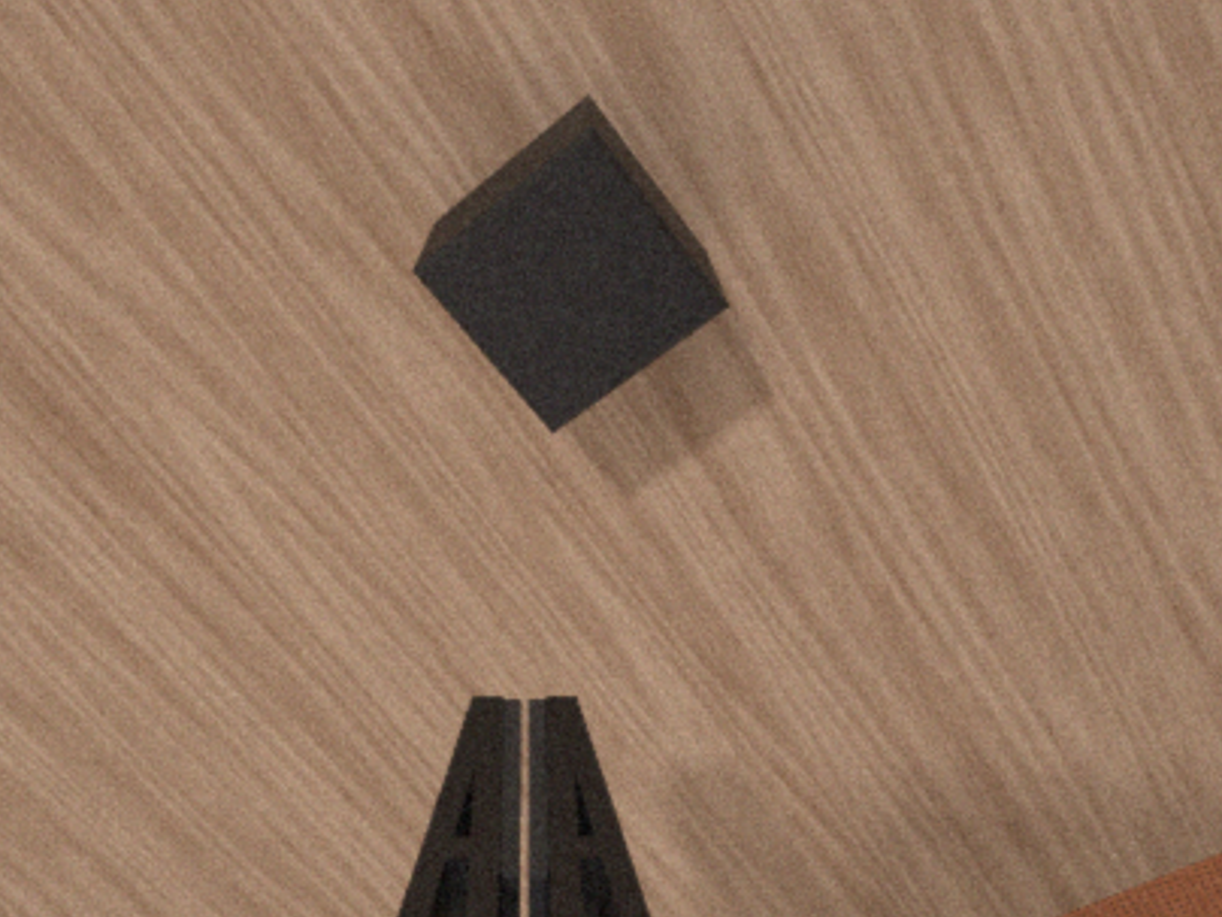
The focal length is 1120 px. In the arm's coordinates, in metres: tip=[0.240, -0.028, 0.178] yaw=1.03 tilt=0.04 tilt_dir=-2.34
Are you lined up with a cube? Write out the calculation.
Cube: at (570, 267)
Going straight down, the gripper lands at: (540, 460)
Offset right in the image ≈ 0.004 m
Offset up in the image ≈ 0.047 m
Image right, in the arm's axes = (cos(yaw), sin(yaw)) = (cos(1.03), sin(1.03)) = (0.515, 0.857)
Image up, in the arm's axes = (-sin(yaw), cos(yaw)) = (-0.857, 0.515)
Move = offset right · image right + offset up · image up = 0.004 · (0.515, 0.857) + 0.047 · (-0.857, 0.515) = (-0.038, 0.028) m
Goal = tip + move = (0.240, -0.028) + (-0.038, 0.028) = (0.202, 0.000) m
Length of the move = √((-0.038)² + 0.028²) = 0.047 m
Lined up (within 0.02 m)? 0.047 ≥ 0.02, so no
